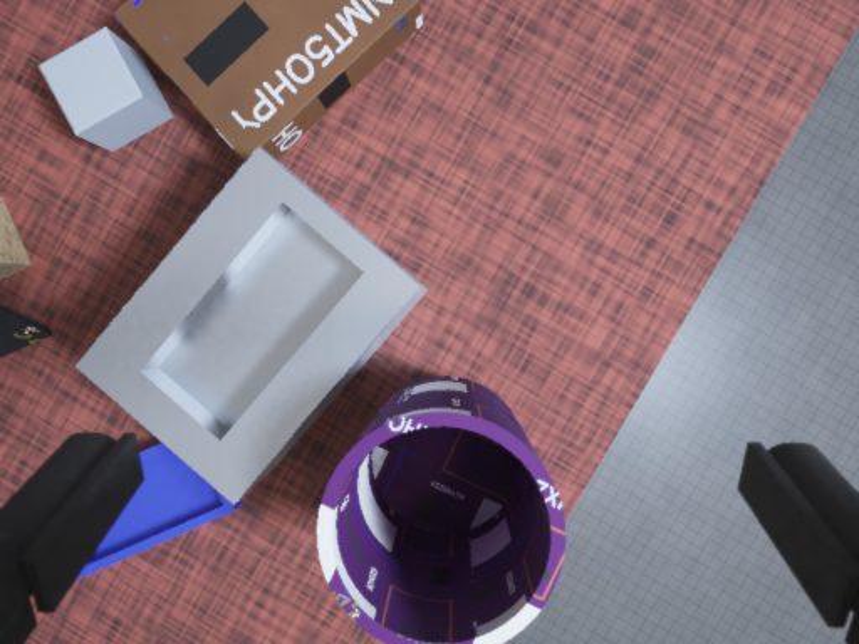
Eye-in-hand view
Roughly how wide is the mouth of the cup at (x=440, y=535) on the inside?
0.07m.
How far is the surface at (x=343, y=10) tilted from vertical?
90°.
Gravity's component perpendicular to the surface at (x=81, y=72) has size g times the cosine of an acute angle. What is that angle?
0°.
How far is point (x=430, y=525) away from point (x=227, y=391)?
0.12m.
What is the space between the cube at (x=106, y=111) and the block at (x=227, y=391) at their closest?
0.07m.
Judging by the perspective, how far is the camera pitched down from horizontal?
87°.
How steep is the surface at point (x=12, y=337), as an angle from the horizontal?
65°.
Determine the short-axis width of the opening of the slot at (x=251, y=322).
0.04m.
